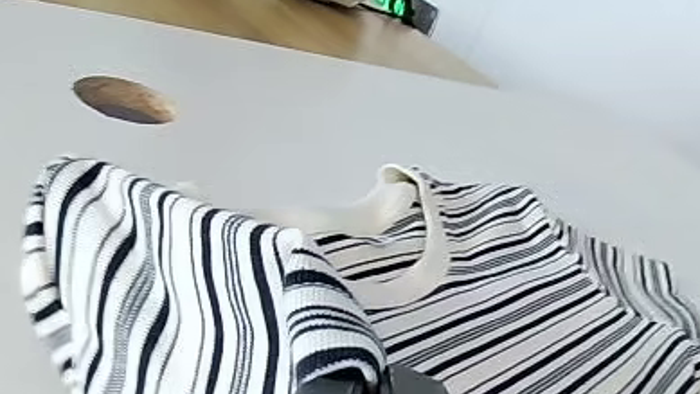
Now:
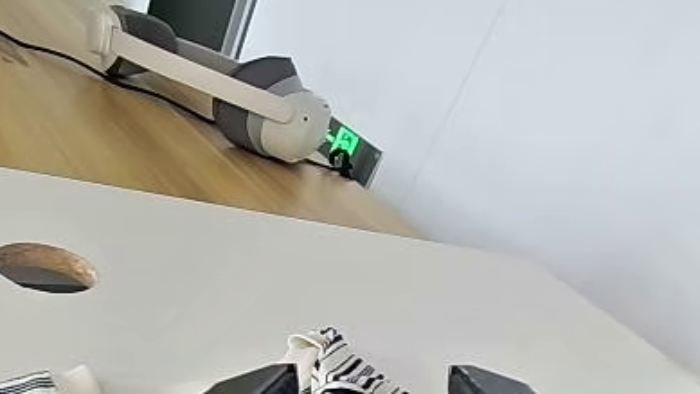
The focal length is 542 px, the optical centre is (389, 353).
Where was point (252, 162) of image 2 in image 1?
[309, 9]
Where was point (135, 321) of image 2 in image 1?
[222, 152]
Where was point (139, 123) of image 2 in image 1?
out of view
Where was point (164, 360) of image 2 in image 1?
[257, 189]
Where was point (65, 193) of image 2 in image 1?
[130, 31]
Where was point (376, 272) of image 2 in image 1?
[452, 119]
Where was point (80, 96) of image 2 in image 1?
out of view
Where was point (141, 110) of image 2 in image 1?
out of view
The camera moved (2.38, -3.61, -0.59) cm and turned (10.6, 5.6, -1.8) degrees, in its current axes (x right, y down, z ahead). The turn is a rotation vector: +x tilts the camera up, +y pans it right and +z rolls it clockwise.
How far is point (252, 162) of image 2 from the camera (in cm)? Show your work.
Same point in image 1: (309, 9)
Lens distortion: small
Without the rotation = (309, 9) rotated by (-10.6, -5.6, 1.8) degrees = (272, 129)
Disparity in y = 129 - 162 = -33 px
Pixels from centre = 129 - 353 = -224 px
Depth = (focal length * move down - pixels from centre * move ahead) / disparity = (542 * (-3.61) - (-224) * (-0.59)) / (-33) = (-1956.62 - 132.16) / (-33) = -2088.78 / (-33) = 63.3 cm
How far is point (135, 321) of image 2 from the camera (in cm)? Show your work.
Same point in image 1: (222, 152)
Lens distortion: small
Without the rotation = (222, 152) rotated by (-10.6, -5.6, 1.8) degrees = (177, 249)
Disparity in y = 249 - 321 = -72 px
Pixels from centre = 249 - 353 = -104 px
Depth = (focal length * move down - pixels from centre * move ahead) / disparity = (542 * (-3.61) - (-104) * (-0.59)) / (-72) = (-1956.62 - 61.36) / (-72) = -2017.98 / (-72) = 28.0 cm
